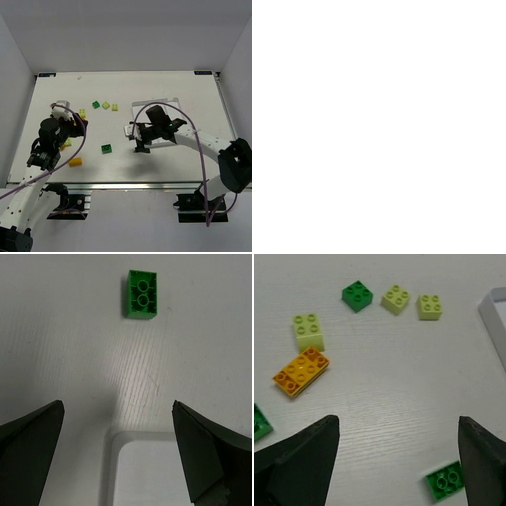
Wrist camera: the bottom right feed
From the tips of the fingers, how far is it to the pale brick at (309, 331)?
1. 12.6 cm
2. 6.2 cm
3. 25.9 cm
3
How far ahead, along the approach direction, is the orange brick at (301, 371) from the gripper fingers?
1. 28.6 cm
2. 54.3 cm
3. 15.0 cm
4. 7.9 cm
3
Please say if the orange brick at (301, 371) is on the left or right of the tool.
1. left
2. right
1
